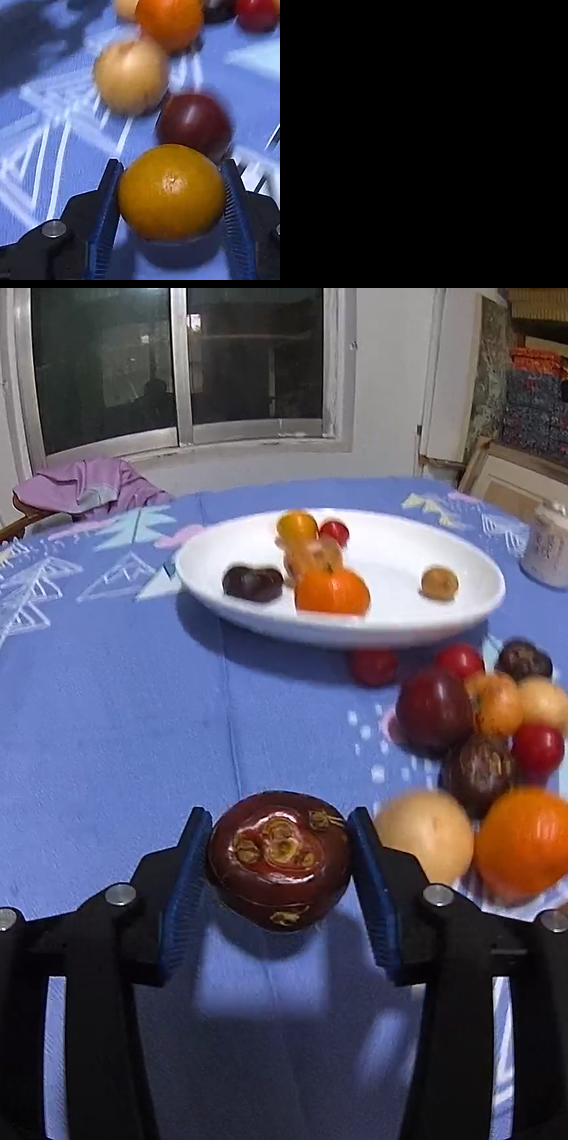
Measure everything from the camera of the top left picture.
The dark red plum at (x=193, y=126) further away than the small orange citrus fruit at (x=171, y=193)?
yes
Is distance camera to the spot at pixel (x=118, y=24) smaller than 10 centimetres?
no
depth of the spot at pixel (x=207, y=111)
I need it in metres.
0.146 metres
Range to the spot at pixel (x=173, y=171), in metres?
0.105 metres
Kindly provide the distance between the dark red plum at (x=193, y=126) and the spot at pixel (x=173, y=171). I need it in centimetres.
4.5 centimetres
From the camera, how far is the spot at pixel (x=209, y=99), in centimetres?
14.9 centimetres
